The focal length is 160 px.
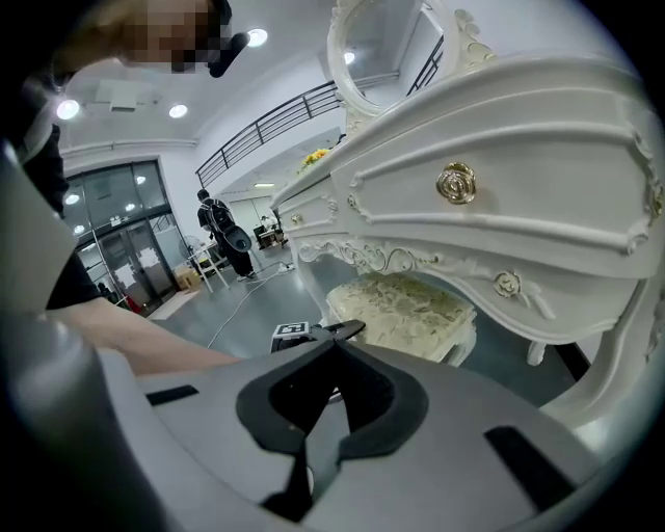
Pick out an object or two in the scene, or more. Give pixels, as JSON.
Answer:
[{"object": "stool", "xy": [400, 308]}]

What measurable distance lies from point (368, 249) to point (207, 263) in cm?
475.3

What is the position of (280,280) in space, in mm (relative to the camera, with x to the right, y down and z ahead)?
(-732, 180, 2005)

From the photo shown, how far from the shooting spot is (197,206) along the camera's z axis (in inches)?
168.42

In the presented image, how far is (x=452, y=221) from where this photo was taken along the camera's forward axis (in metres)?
0.124

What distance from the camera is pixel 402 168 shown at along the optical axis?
0.145 meters

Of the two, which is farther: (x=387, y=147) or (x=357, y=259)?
(x=357, y=259)

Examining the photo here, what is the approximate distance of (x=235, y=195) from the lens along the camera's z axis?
5.074 m

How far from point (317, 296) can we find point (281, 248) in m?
3.507

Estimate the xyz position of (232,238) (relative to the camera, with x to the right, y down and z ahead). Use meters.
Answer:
(-1.576, -0.426, 2.135)

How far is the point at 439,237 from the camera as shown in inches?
5.84

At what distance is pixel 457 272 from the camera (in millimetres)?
159

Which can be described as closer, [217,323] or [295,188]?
[295,188]

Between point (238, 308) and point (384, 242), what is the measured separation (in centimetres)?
188.1

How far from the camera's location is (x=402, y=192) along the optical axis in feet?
0.529

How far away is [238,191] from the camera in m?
4.945

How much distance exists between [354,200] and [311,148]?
4694 mm

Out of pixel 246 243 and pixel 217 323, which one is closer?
pixel 217 323
